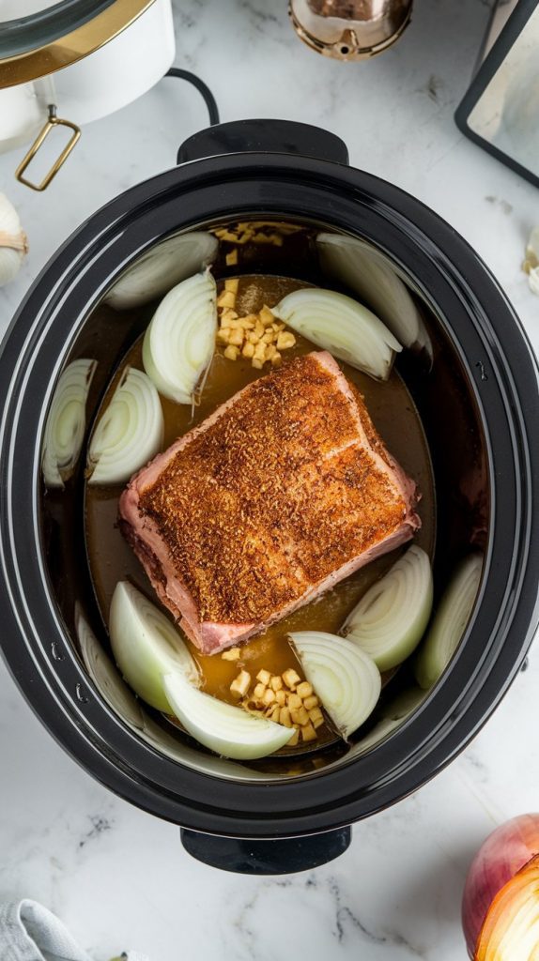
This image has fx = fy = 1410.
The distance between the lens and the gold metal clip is 71 cm.
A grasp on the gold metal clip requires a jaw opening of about 2 cm.
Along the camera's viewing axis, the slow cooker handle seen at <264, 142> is 75 cm out.
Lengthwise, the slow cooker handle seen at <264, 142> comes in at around 8 cm.
